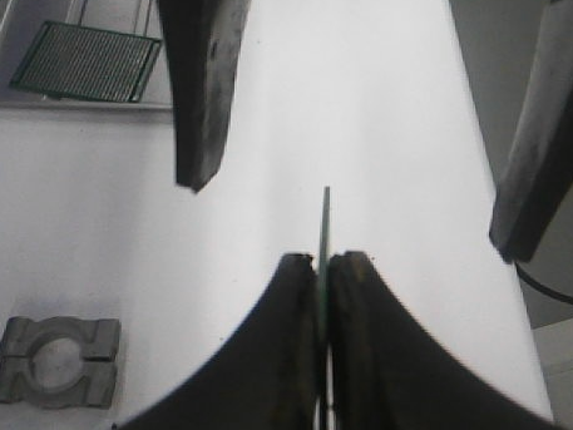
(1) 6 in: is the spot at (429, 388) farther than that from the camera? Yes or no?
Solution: No
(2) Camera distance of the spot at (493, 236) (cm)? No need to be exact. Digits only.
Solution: 17
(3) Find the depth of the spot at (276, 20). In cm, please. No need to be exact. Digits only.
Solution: 44
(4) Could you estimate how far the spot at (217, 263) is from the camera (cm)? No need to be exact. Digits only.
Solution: 34
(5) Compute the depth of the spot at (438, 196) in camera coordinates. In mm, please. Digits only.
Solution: 377
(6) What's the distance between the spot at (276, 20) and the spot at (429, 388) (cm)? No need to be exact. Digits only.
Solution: 40
